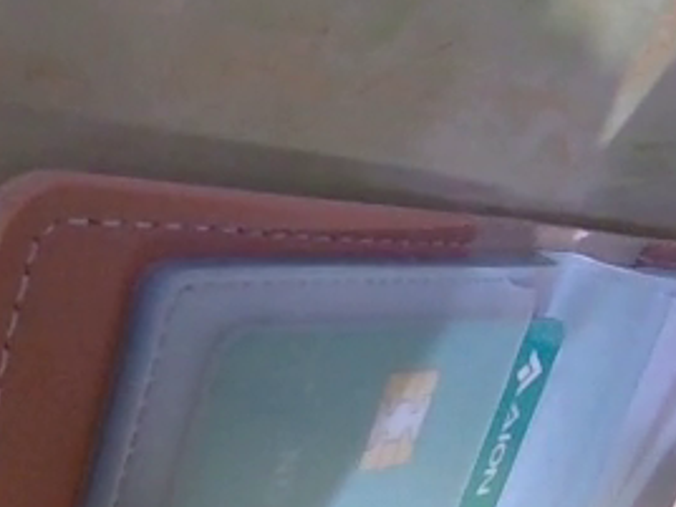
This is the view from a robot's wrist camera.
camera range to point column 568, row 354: 0.128 m.
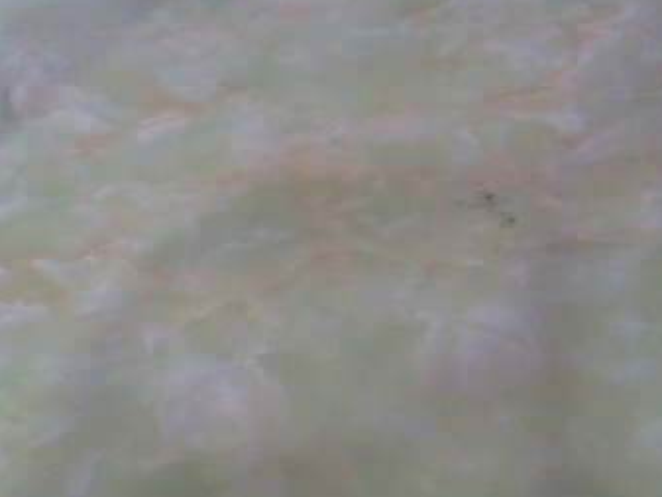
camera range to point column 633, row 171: 0.248 m.
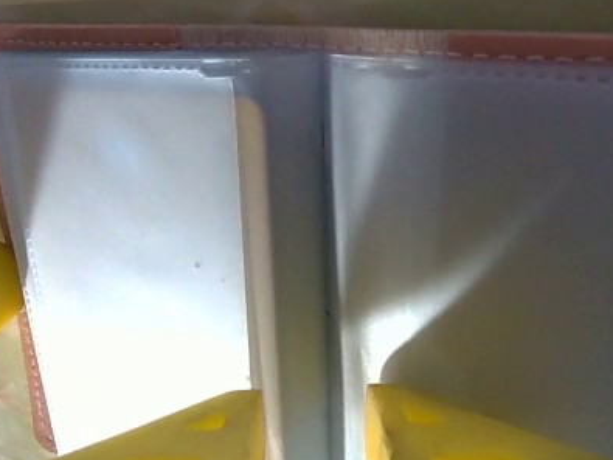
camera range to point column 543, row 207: 0.075 m.
